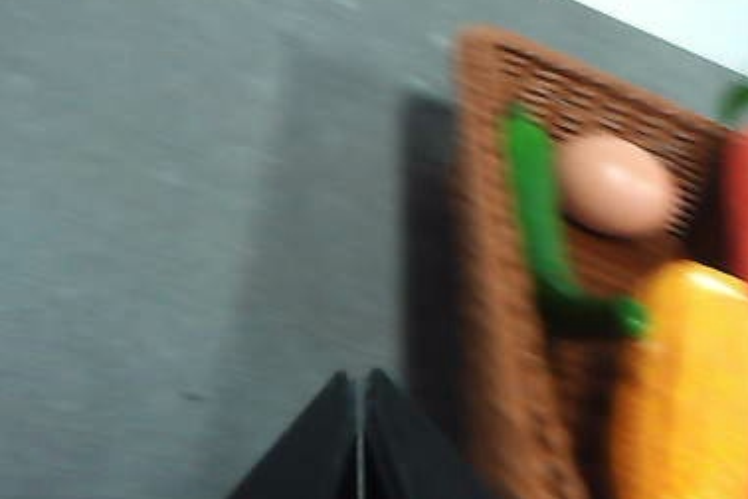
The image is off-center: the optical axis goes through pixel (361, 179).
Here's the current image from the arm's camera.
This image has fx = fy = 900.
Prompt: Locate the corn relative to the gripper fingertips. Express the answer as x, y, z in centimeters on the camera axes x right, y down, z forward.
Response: (9.6, 4.0, 14.1)

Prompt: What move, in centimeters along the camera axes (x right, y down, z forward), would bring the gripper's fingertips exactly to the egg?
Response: (11.2, -2.7, 27.1)

